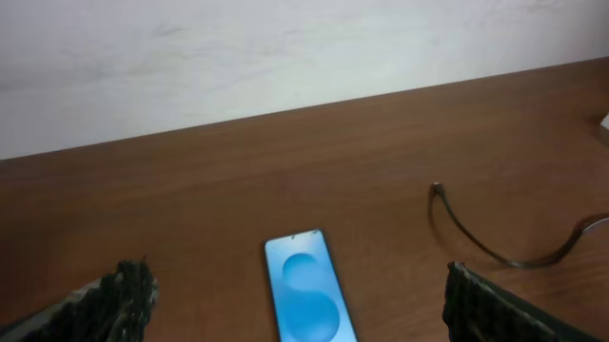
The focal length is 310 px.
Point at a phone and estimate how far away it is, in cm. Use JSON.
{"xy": [314, 321], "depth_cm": 32.1}
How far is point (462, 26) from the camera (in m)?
0.558
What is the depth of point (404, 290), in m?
0.344
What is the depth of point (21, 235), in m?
0.411
